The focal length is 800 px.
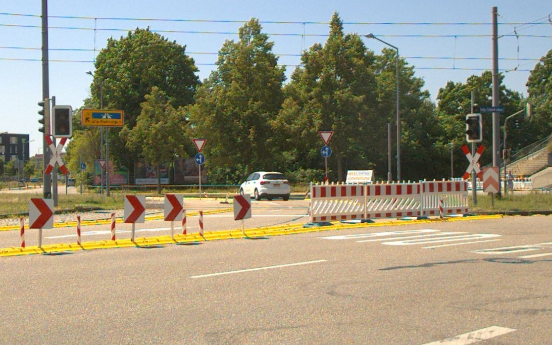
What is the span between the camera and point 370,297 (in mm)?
9309

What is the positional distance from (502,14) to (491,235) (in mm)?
21965

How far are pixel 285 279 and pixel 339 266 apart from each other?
1.80 m

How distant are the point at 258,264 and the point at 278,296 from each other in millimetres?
2997

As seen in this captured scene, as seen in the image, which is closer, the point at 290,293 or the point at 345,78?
the point at 290,293

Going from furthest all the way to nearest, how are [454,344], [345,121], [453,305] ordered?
1. [345,121]
2. [453,305]
3. [454,344]

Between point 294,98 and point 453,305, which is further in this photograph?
point 294,98

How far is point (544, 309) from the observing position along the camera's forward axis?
866 centimetres

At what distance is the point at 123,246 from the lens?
1455cm

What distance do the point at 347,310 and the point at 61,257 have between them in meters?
6.13

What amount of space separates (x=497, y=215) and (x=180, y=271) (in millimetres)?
15041

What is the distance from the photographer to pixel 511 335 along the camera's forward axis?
7.43 m

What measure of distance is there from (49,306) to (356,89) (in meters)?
49.5

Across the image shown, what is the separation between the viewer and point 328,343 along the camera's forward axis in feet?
22.9

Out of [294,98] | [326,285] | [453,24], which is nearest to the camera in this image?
[326,285]

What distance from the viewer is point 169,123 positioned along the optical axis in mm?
66625

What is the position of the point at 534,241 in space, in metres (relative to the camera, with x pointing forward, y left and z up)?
(16.63, -5.20, -1.33)

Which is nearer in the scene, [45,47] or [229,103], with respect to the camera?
[45,47]

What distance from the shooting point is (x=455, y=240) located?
16.7 metres

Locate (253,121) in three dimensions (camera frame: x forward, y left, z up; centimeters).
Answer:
(6146, 171, 372)

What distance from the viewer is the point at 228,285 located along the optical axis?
395 inches

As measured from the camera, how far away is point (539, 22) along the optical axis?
3282cm

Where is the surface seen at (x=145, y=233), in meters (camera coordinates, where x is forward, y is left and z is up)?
(17.13, 2.82, -1.27)
